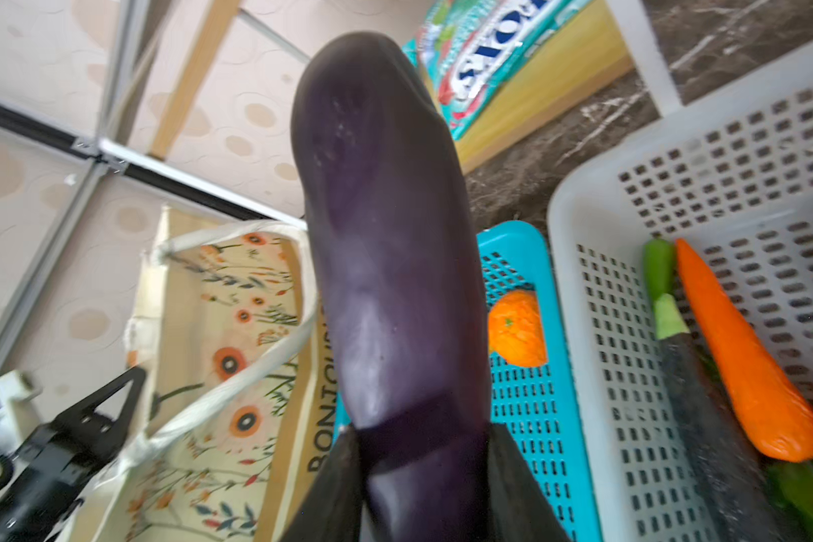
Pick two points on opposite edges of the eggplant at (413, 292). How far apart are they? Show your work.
True size ≈ 4.2 cm
Edge pixels: (323, 310), (482, 279)
Size in pixels = √((482 - 323)² + (310 - 279)²) = 162 px
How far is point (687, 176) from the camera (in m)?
0.234
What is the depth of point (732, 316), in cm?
22.6
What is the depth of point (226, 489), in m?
0.280
